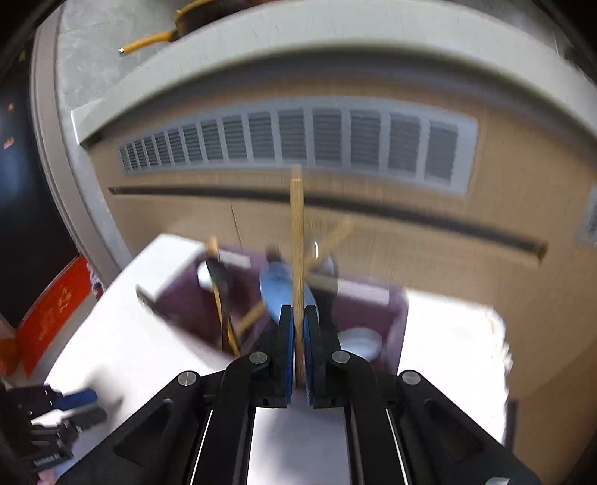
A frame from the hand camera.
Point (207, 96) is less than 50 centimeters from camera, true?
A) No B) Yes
B)
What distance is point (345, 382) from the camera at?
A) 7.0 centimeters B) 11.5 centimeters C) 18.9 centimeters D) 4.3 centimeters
A)
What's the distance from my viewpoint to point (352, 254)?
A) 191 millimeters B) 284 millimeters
B)
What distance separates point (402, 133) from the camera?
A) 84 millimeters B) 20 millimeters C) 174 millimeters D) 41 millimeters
C)
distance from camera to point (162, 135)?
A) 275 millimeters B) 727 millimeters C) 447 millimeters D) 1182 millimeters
A)
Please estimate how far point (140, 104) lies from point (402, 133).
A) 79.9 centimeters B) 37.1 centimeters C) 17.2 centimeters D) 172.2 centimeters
B)
